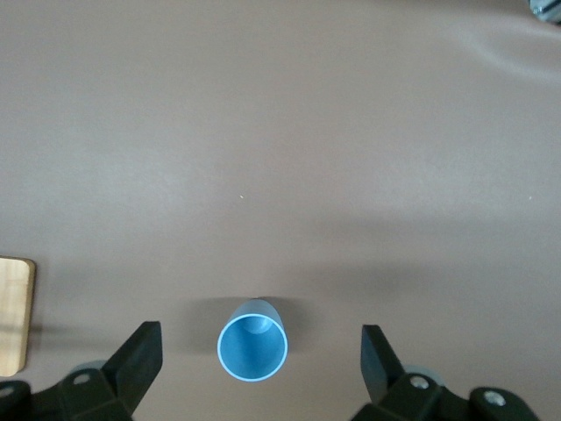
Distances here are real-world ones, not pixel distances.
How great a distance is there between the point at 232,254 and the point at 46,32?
392 mm

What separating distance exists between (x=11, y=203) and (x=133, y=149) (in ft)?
0.593

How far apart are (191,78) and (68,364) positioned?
0.436m

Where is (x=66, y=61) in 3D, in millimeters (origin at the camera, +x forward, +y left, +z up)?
(459, 296, 208)

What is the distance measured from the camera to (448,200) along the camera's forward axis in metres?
0.503

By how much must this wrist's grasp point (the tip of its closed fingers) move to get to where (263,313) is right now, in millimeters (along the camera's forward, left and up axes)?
(234, 13, -54)

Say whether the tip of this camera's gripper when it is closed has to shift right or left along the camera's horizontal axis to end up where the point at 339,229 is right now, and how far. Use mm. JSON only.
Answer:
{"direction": "right", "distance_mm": 92}

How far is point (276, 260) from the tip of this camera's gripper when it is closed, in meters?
0.324

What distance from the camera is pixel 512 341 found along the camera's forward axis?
0.518m

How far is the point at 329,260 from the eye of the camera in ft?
1.619

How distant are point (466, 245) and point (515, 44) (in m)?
0.308

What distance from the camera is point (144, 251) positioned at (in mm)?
475

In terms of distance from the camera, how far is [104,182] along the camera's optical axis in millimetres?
468

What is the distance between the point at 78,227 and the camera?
468mm

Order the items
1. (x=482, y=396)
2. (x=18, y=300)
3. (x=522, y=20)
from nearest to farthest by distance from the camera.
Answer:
(x=482, y=396) → (x=18, y=300) → (x=522, y=20)

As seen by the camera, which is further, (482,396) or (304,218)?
(304,218)

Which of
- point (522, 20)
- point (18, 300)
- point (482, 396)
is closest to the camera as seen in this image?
point (482, 396)

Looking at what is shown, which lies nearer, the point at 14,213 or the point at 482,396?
the point at 482,396

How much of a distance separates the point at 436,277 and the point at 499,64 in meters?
0.331

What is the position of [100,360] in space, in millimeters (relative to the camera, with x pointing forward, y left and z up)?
(465, 253, -203)

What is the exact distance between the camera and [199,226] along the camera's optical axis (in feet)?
1.572

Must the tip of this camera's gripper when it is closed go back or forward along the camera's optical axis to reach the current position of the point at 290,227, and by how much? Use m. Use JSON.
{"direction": "forward", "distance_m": 0.324}

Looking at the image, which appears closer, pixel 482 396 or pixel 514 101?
pixel 482 396

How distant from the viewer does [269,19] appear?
0.476m

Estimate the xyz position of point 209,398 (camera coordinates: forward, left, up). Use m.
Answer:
(0.489, 0.108, -0.267)

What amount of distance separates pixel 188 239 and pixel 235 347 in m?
0.159

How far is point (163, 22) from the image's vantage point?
46.6cm
